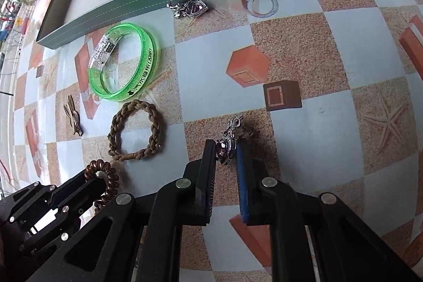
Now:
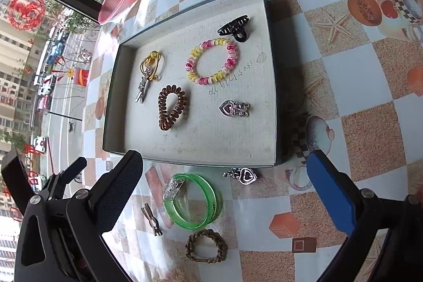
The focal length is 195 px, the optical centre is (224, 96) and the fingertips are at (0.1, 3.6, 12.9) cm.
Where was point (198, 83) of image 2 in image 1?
out of view
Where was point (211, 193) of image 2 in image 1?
[147, 38]
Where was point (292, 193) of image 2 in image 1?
[253, 22]
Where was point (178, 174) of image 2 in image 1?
[109, 30]
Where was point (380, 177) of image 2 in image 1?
[353, 11]
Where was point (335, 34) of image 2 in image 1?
out of view
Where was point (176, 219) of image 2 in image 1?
[101, 92]
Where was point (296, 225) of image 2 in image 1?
[265, 63]
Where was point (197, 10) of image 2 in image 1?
out of view
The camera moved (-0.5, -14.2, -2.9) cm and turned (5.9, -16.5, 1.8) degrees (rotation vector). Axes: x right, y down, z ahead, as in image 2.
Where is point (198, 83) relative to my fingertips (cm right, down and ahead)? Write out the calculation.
Same point in image 1: out of view, so can't triangulate
Depth by eye ≈ 24.6 cm
Right of the camera = (x - centre x) · depth / focal length = (198 - 224) · 24.6 / 195 = -3.3 cm
Down from the camera = (y - centre y) · depth / focal length = (83 - 96) · 24.6 / 195 = -1.6 cm
From the fingertips = (right, down, depth) - fingertips = (-3.3, -1.6, 24.6) - (0.1, 3.6, 12.9) = (-3.4, -5.2, 11.7) cm
Between the fingers? no
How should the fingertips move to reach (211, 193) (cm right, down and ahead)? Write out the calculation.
Same point in image 1: (147, 38)
Lens distortion: too large to triangulate
Depth by eye ≈ 20.2 cm
Right of the camera ≈ -1.4 cm
Down from the camera ≈ 11.0 cm
From the fingertips = (right, down, depth) - fingertips = (-1.4, 11.0, 20.2) - (0.1, 3.6, 12.9) = (-1.5, 7.4, 7.3) cm
Between the fingers? no
